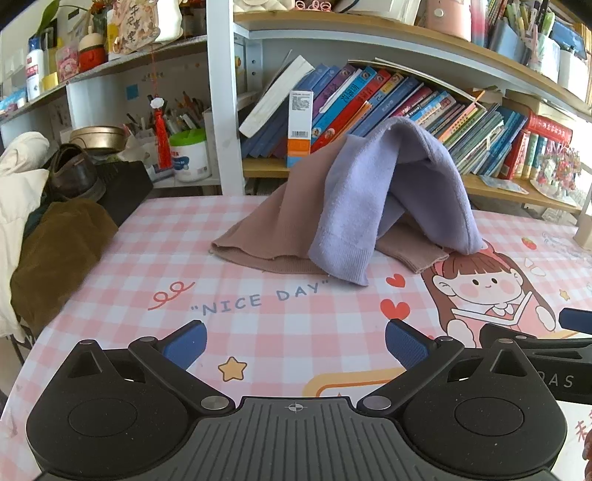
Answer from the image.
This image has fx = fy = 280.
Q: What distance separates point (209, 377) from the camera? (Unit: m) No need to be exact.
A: Its depth is about 0.22 m.
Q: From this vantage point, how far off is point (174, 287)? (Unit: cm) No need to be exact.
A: Somewhere near 30 cm.
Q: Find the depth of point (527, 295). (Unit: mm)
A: 287 mm, roughly.
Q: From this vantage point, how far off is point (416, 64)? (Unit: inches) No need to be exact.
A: Approximately 21 in.
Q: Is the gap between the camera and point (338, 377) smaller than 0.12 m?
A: Nope
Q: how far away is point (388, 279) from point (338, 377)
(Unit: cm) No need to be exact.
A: roughly 14 cm
